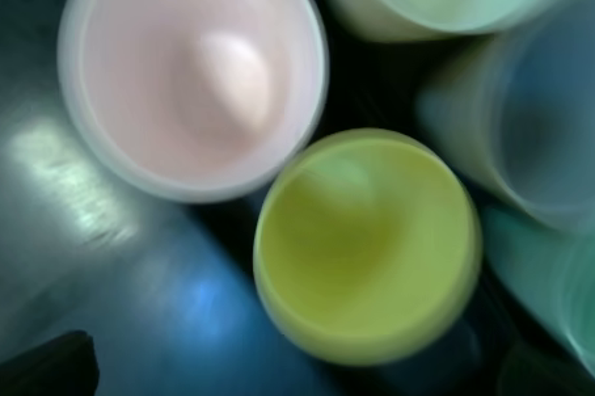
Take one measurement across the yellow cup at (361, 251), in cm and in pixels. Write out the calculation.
Actual size ≈ 7.6 cm
Edge pixels: (273, 319), (456, 179)
Apparent size = √((456 − 273)² + (319 − 179)²) = 230 px
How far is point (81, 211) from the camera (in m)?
0.22
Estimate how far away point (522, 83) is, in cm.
14.4
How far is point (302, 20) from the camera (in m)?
0.12
